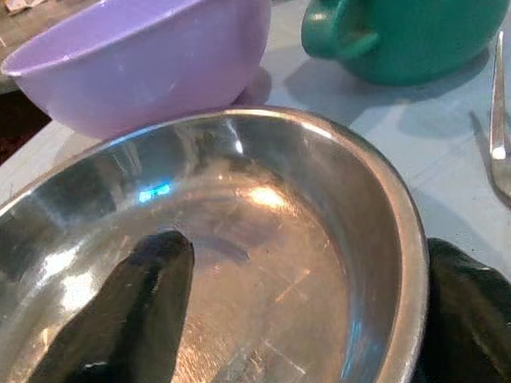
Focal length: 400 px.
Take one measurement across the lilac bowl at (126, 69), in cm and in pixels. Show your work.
True size: about 14.1 cm
Endpoints: (1, 69), (257, 69)
Size in pixels = 257 - 1 = 256 px
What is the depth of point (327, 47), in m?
0.15
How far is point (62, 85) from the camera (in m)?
0.16
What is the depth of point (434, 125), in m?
0.16
